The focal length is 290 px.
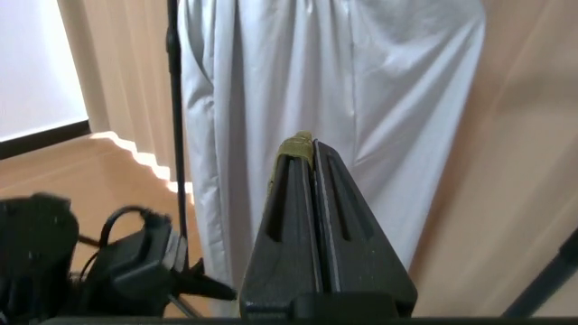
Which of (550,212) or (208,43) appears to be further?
(550,212)

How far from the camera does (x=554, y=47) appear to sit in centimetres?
43.0

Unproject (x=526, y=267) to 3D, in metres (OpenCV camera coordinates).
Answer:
(0.490, 0.219, 0.596)

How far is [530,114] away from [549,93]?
39 millimetres

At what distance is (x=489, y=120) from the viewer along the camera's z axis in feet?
1.702

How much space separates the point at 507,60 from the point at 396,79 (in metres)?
0.209

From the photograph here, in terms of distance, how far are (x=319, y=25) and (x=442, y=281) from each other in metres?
0.671

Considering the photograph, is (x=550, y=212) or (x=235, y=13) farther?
(x=550, y=212)

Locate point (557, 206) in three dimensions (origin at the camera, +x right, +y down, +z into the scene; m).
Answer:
(0.482, 0.080, 0.517)

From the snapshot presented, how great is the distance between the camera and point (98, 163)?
4.406 ft

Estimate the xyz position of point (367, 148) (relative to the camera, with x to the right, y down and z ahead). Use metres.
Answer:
(0.130, -0.022, 0.484)

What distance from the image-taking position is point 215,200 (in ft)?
1.531

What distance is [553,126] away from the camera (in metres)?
0.470

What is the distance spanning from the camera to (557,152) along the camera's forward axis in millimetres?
482

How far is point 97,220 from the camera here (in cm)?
109.4

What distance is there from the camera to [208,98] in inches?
15.66

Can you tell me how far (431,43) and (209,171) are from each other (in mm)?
355

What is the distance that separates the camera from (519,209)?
552 mm

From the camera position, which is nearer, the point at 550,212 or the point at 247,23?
the point at 247,23

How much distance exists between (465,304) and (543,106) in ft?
1.643

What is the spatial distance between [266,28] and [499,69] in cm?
39.0
